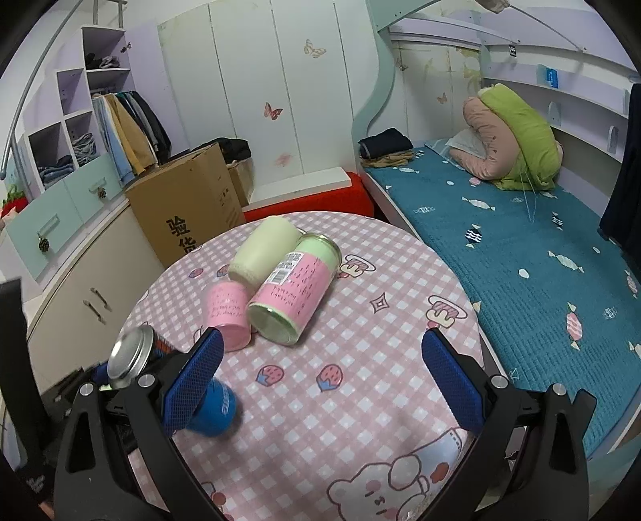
Longest side of the green-lidded can at pixel x=290, y=295 — how long (inches)? Digits only. 5.8
How wide do my fingers need to spread to hold the green-lidded can at pixel x=290, y=295 (inches)? Digits only. 2.5
Looking at this photo, is the pink cup at pixel x=225, y=299 or the cardboard box at pixel x=241, y=174 farther from where the picture was taken? cardboard box
